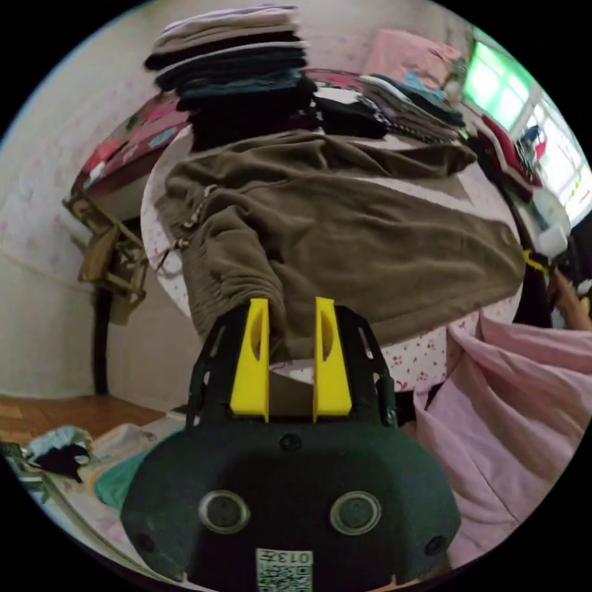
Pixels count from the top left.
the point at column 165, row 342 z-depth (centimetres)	129.4
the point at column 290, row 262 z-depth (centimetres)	34.8
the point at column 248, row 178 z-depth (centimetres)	35.6
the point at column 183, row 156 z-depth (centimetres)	48.9
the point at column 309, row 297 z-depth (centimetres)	33.4
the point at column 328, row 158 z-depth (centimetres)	40.2
